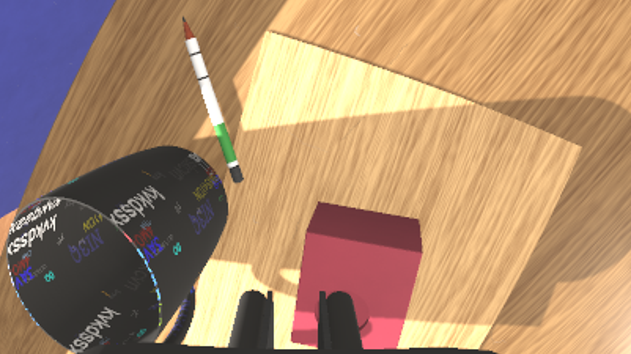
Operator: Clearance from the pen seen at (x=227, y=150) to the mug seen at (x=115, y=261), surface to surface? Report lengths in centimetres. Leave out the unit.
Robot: 0.9
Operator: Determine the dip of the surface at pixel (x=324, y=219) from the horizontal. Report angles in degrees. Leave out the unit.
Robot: 90
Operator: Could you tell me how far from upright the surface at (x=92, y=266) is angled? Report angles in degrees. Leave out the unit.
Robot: 3
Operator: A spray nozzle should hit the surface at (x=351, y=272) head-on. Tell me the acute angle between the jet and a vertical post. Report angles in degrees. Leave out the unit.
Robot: 0
